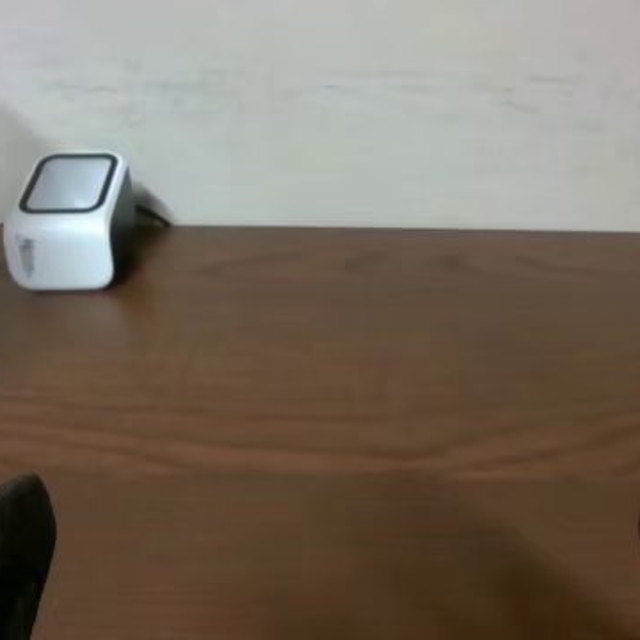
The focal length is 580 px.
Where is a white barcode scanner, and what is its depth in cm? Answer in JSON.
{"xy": [70, 223], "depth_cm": 45.8}
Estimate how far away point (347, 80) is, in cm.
52.5
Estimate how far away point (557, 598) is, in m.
0.252
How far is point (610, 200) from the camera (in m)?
0.576
